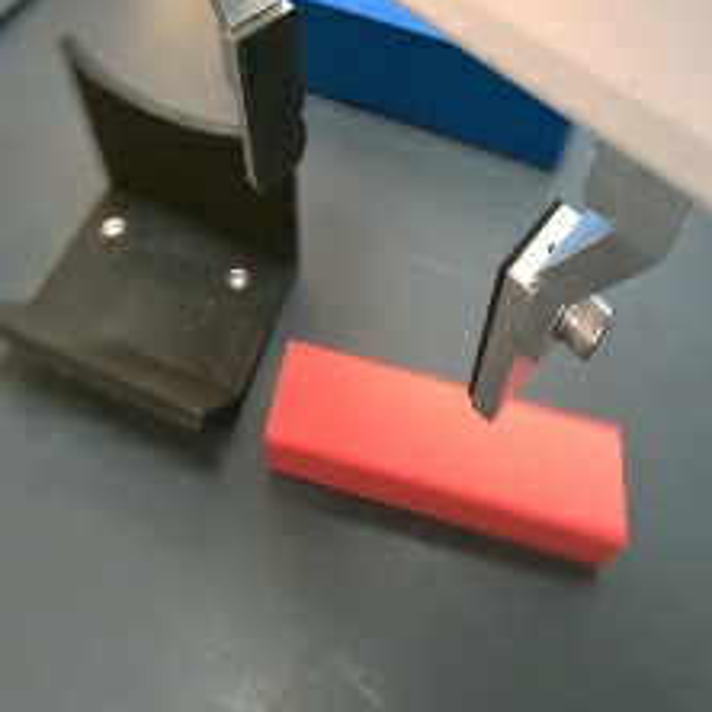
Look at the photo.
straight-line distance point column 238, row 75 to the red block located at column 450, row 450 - 0.136 metres
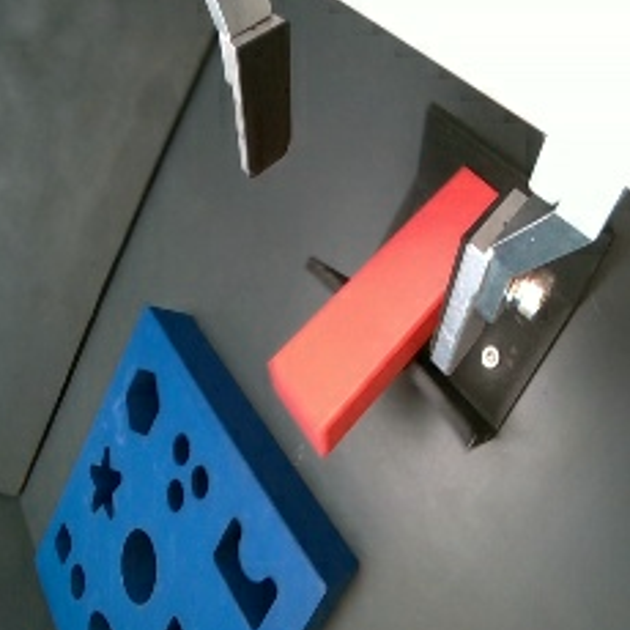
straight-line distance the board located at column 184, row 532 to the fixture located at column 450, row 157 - 0.271 metres
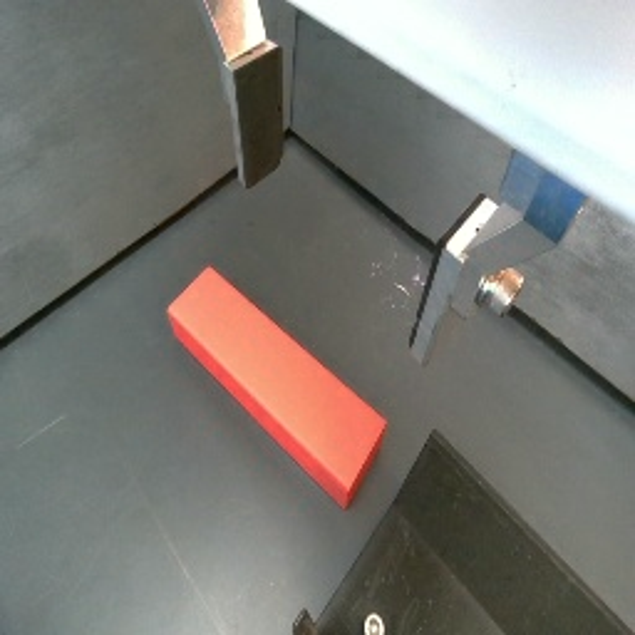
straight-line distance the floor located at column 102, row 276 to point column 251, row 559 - 0.207 metres
